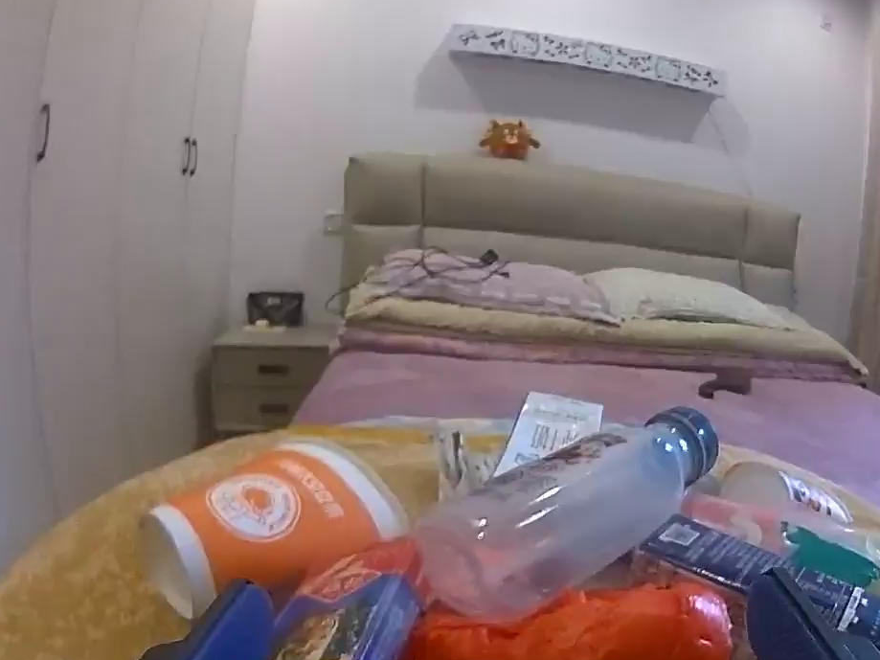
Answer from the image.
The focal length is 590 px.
> If an object sitting exactly at the photo's centre swapped places with the orange paper cup, which way would the orange paper cup move, right or left?
A. right B. left
A. right
> Would the left-right distance between the orange paper cup and the bottle @ column 552, row 523 start shrinking if the orange paper cup rolled toward the right of the picture?
A. yes B. no
A. yes
